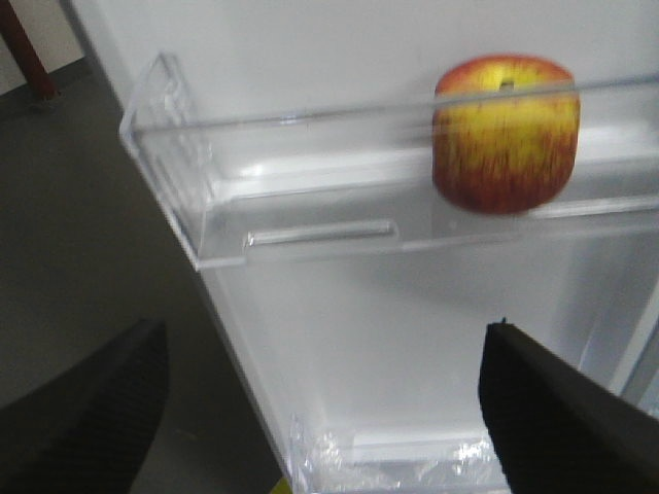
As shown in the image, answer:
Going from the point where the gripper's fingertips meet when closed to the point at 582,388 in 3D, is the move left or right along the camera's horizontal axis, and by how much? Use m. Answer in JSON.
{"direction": "right", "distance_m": 0.044}

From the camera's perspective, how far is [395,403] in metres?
0.515

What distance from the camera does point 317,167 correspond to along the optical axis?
0.955ft

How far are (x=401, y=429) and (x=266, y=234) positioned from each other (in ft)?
1.217

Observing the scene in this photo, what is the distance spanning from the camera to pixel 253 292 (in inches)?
14.50

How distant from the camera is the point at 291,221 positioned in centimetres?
27.2

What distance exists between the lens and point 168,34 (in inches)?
9.82

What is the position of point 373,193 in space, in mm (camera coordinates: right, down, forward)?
(23, -22, 278)

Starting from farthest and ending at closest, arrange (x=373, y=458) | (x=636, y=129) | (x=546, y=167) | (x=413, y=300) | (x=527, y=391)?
1. (x=373, y=458)
2. (x=413, y=300)
3. (x=636, y=129)
4. (x=546, y=167)
5. (x=527, y=391)

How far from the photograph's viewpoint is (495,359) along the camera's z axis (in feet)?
0.370

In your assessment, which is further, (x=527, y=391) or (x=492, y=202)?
(x=492, y=202)

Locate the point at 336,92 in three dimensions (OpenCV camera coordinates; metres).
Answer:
(0.003, -0.080, 0.283)

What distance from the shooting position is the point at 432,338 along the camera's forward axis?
443 millimetres

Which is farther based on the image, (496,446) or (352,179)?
(352,179)

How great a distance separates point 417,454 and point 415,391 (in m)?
0.081

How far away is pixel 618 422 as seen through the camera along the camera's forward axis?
0.079 metres

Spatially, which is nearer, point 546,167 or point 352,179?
point 546,167

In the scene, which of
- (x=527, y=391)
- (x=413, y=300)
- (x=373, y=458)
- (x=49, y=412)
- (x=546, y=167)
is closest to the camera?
(x=49, y=412)

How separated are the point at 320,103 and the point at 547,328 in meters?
0.289

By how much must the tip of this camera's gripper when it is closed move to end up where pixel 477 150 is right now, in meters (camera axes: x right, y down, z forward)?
(0.069, -0.070, 0.119)

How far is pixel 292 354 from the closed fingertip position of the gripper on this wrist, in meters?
0.326

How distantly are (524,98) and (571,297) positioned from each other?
241mm

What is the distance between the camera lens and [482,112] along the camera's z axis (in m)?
0.232

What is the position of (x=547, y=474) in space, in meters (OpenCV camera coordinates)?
(0.038, 0.043, 0.092)

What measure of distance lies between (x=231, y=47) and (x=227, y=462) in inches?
49.82

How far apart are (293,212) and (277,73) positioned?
0.075 metres

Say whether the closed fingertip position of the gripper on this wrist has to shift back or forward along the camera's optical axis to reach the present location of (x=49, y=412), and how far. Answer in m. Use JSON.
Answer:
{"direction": "back", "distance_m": 0.043}
